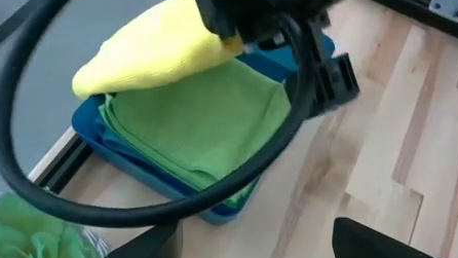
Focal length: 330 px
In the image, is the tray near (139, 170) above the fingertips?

Yep.

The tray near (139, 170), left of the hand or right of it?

Looks like left.

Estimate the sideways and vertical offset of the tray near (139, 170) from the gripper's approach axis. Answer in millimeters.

Move the gripper 100 millimeters left and 55 millimeters down.

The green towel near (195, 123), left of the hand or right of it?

Looks like left.

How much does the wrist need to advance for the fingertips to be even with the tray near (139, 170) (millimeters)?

216 millimeters ahead.

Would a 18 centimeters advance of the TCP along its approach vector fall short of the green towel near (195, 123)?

yep

